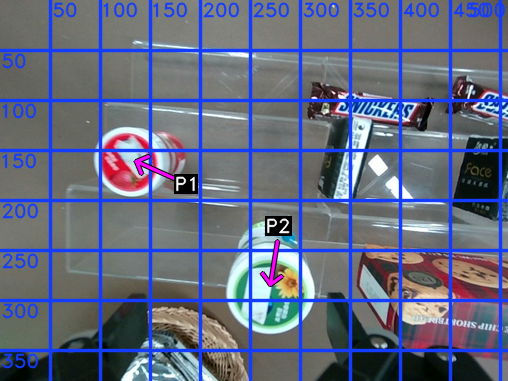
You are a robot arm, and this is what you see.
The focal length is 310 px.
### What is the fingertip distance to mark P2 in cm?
about 3.4 cm

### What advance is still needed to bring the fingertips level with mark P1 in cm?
about 9.2 cm

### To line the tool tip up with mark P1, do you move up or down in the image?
up

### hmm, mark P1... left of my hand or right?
left

